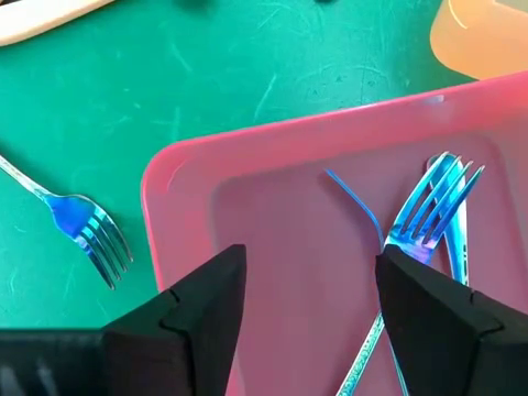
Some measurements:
Projected onto the approach axis, the distance from the fingertips to the pink tray seen at (x=240, y=188) comes to 3.8 in.
Looking down the gripper's axis, the fingertips are behind the shiny blue-teal fork seen at (x=86, y=223) by 3.5 in.
In the left-right direction, the shiny blue-teal fork seen at (x=86, y=223) is displaced from the claw by 4.7 in to the left.
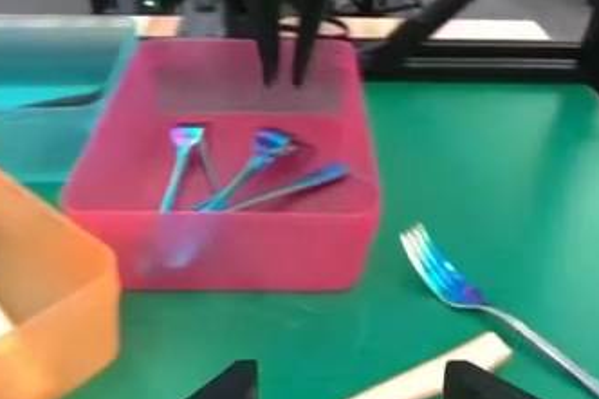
Projected onto the approach axis, the distance from the fingertips to the fork seen at (x=446, y=282) comes to 10.3 in.
In the left-right direction, the fork seen at (x=446, y=282) is displaced from the claw by 3.3 in to the right.
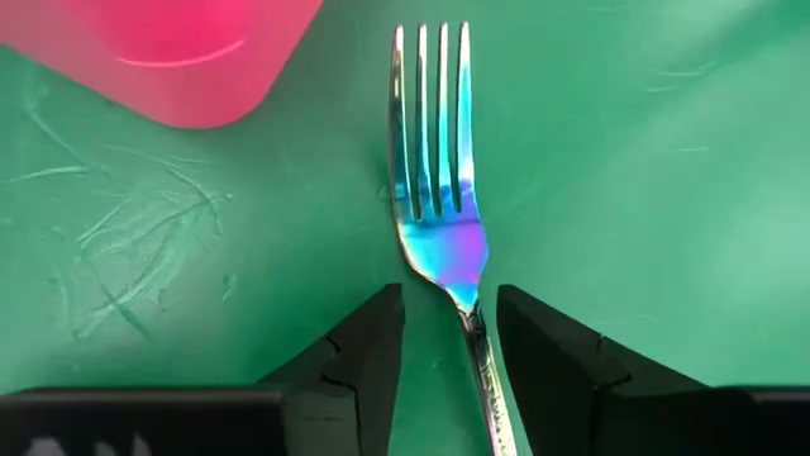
In the left-right direction, the fork seen at (x=439, y=228) is displaced from the claw by 0.1 in to the left.
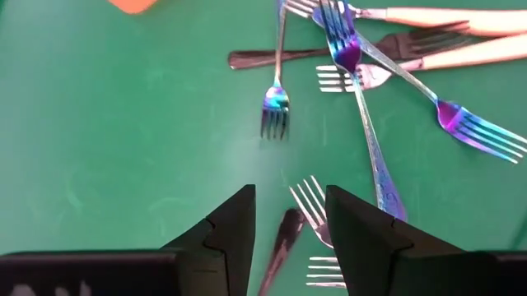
In the left-right direction, the cream-handled fork seen at (x=502, y=49) is displaced from the claw by 7.4 in to the right.
